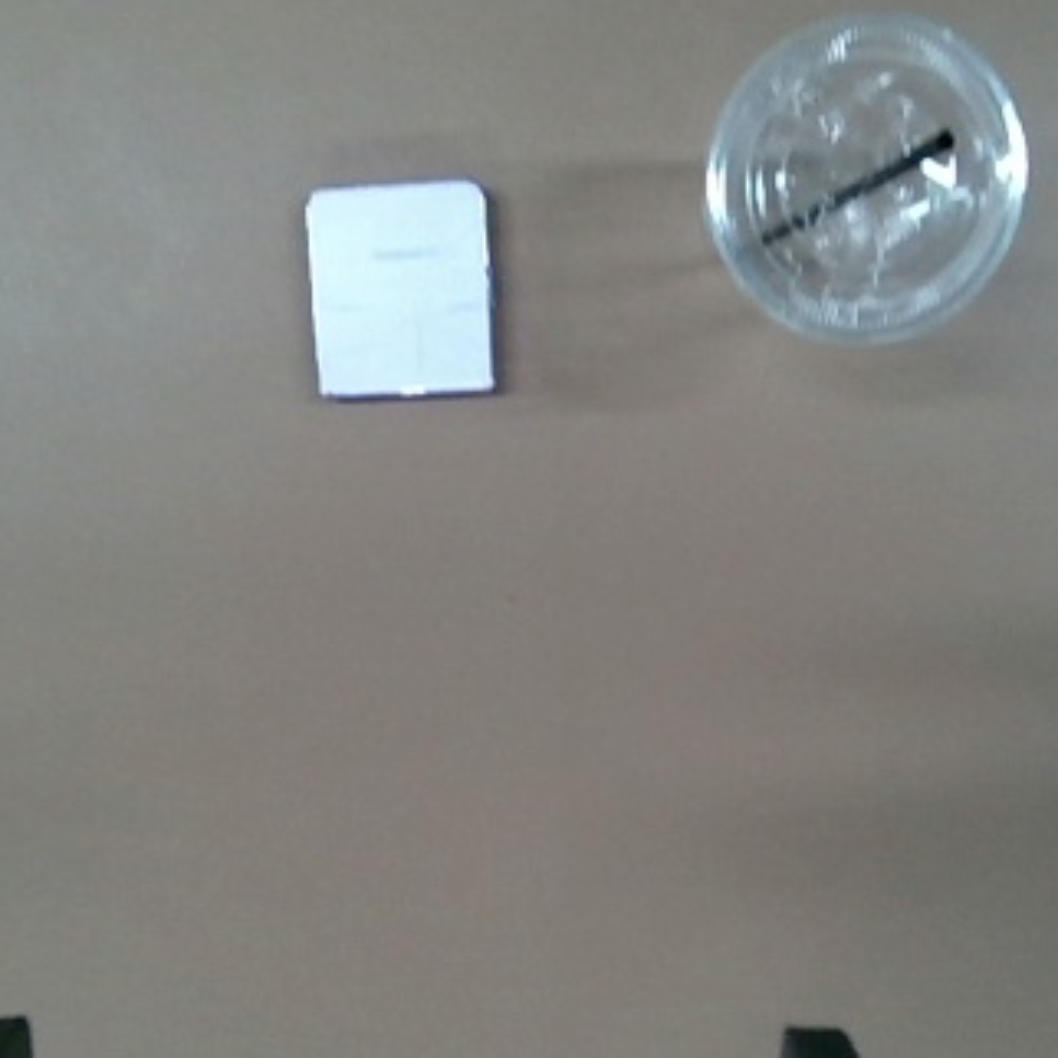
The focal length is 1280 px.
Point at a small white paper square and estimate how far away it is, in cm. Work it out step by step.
Position in the image: (399, 254)
Edges: (395, 184), (406, 397)
Span in the image = √((406 - 395)² + (397 - 184)²) = 213 px
Real span ≈ 8.6 cm
Distance = focal length · real span / span in the image = 1280 · 8.6 / 213 = 51.7 cm
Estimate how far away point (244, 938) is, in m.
0.602
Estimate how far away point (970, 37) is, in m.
0.512
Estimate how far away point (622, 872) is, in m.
0.586
